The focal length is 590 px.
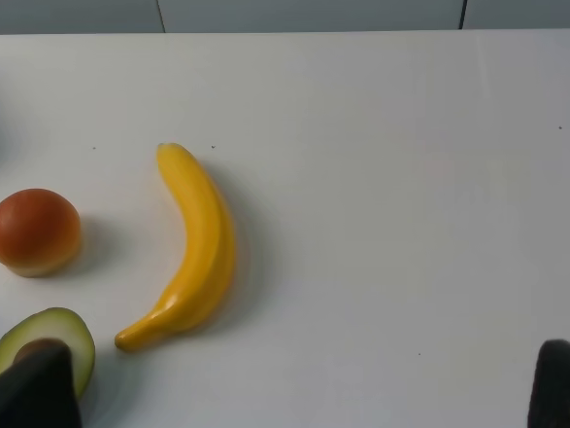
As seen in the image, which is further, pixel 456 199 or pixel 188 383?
pixel 456 199

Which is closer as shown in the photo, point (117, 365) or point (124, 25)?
point (117, 365)

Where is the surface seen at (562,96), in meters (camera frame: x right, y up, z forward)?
(0.258, 0.109, 0.555)

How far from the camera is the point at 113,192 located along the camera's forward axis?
0.499m

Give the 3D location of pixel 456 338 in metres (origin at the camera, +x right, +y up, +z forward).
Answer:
(0.116, -0.084, 0.403)

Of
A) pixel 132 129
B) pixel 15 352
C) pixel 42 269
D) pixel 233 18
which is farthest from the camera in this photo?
pixel 233 18

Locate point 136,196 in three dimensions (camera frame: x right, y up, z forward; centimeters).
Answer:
(-12.4, 1.5, 49.6)

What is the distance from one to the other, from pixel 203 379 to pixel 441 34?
43.0 centimetres

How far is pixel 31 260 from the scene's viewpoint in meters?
0.424

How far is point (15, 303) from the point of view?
434mm

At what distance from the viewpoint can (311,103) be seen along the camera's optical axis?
1.838ft

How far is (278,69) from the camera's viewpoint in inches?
23.44

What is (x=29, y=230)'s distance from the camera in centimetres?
41.6

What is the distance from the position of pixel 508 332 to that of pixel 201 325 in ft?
0.689

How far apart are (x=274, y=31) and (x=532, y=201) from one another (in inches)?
16.51

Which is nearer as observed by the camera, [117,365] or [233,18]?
[117,365]

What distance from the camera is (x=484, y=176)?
495 millimetres

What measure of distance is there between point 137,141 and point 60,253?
0.143 meters

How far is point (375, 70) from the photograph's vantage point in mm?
587

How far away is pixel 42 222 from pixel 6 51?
0.321 metres

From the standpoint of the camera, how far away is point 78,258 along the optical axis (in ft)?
1.497

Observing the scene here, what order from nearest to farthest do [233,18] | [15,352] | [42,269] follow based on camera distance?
[15,352], [42,269], [233,18]

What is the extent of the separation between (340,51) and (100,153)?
0.856ft
